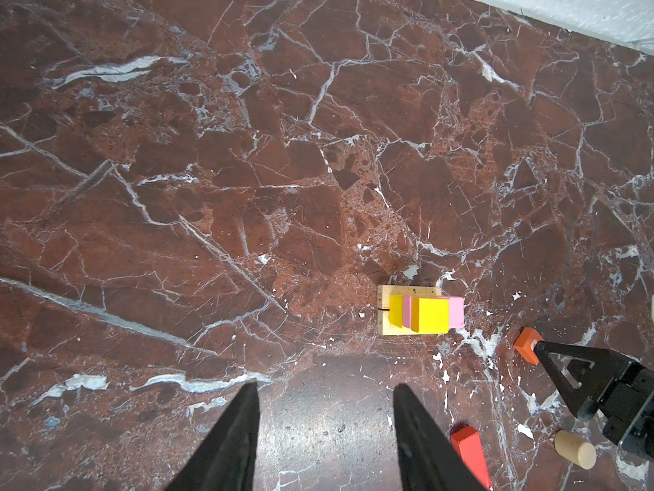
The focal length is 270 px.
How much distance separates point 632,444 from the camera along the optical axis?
230 millimetres

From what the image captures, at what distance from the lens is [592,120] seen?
429 millimetres

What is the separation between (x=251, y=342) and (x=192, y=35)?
31.3 cm

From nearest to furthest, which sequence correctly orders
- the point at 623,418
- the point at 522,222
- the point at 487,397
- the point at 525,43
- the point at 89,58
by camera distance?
the point at 623,418 → the point at 89,58 → the point at 487,397 → the point at 522,222 → the point at 525,43

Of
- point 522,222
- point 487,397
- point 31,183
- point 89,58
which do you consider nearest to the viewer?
point 31,183

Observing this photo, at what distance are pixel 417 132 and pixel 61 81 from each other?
0.381 metres

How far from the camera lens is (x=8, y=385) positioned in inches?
9.32

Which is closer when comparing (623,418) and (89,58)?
(623,418)

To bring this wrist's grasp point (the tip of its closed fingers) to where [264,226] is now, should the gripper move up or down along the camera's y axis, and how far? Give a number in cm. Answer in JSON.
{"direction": "up", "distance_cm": 7.0}

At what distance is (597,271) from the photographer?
1.323ft

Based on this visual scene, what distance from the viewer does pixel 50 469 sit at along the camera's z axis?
238mm

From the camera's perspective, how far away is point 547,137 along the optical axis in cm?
40.4

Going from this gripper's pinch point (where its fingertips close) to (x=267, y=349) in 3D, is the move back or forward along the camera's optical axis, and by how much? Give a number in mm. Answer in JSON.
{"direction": "forward", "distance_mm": 192}

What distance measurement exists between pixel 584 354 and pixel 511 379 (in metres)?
0.103

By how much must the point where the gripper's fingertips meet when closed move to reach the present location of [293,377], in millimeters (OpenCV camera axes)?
(-35, 78, 196)

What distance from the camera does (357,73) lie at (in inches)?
13.42

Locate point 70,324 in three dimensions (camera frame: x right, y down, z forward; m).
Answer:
(-0.231, 0.066, 0.251)

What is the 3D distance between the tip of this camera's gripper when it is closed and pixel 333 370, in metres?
0.220

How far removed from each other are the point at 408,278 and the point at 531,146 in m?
0.271

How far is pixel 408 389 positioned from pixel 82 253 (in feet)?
1.004

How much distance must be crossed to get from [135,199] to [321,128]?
0.677ft

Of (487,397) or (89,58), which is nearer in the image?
(89,58)

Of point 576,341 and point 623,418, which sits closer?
point 623,418

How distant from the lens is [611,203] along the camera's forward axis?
1.386 ft

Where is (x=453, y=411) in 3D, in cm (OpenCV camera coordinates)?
(15.1, 18.6, 32.8)

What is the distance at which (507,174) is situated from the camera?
38.1cm

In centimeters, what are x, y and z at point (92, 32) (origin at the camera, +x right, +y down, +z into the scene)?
(-23.4, -19.9, 27.7)
